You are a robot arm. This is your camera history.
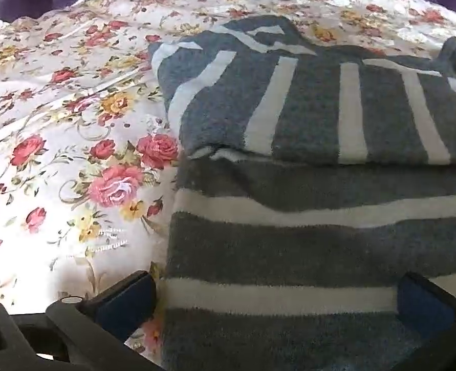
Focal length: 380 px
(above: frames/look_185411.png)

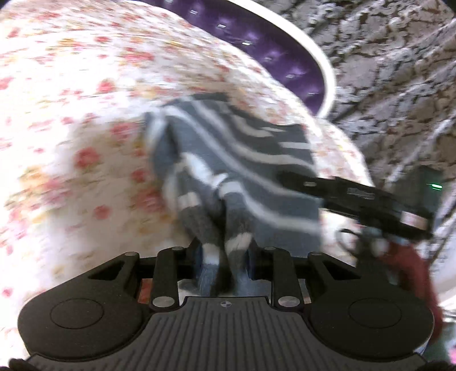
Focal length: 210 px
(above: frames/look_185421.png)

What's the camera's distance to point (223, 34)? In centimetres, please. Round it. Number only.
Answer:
51
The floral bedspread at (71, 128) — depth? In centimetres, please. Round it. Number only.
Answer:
17
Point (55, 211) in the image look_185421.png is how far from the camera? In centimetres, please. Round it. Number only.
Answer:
13
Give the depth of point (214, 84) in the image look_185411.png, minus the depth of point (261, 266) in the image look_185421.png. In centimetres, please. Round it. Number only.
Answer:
11
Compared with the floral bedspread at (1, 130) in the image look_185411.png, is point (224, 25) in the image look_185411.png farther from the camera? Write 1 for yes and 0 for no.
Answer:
1
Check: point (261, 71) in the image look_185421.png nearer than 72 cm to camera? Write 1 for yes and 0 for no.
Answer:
1
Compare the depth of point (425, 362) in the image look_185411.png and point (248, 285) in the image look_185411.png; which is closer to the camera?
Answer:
point (425, 362) in the image look_185411.png
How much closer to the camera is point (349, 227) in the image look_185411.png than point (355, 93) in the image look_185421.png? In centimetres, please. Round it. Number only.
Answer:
49
